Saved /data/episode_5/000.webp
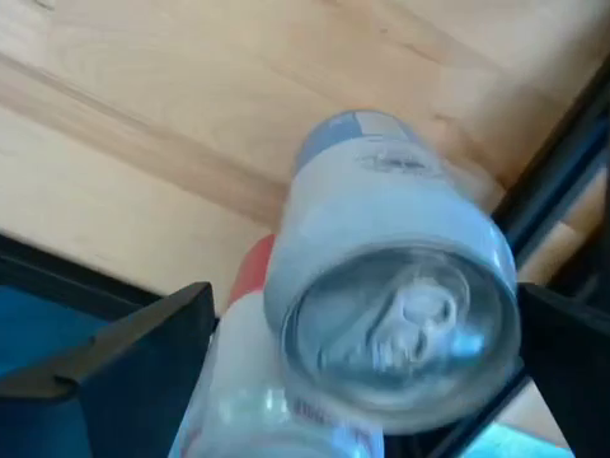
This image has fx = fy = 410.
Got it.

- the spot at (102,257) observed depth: 241 millimeters.
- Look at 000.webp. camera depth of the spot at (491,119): 194 millimeters.
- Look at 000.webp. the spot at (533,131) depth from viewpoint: 195 millimeters.
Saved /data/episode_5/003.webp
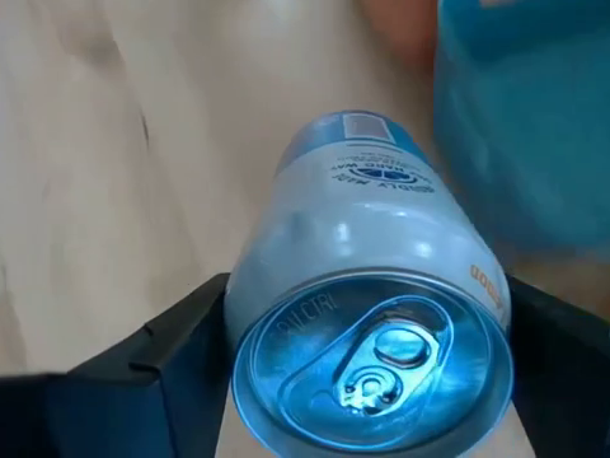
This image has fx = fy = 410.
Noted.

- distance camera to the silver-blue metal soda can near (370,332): 82 millimeters.
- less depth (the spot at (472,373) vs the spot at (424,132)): The spot at (472,373).
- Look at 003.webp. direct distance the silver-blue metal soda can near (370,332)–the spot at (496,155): 192 millimeters.
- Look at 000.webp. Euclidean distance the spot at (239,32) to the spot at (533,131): 146 millimeters.
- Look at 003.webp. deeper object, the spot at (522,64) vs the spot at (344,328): The spot at (522,64).
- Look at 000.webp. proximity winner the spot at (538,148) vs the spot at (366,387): The spot at (366,387).
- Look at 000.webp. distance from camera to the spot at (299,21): 181 millimeters.
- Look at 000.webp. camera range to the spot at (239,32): 184 millimeters.
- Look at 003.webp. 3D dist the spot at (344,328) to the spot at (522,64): 332 millimeters.
